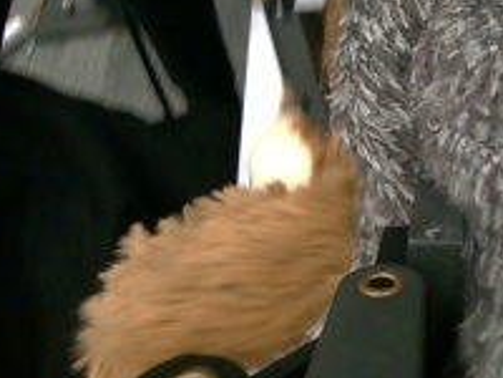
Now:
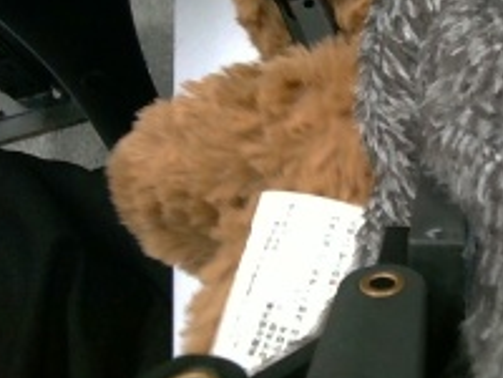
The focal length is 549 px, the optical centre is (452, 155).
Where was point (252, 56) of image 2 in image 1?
hidden
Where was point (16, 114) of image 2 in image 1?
[86, 12]
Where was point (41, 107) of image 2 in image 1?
[110, 5]
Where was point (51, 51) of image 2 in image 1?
out of view
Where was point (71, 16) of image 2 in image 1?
out of view
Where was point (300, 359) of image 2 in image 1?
on the gripper
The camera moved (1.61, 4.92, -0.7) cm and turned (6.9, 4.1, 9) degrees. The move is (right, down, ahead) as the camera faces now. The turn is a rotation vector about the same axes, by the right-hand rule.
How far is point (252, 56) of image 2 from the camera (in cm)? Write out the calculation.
Match in image 1: hidden, so can't triangulate
Depth by eye ≈ 31.7 cm
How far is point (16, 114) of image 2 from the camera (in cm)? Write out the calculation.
Match in image 1: (86, 12)
Lens distortion: too large to triangulate
Depth by eye ≈ 124.4 cm
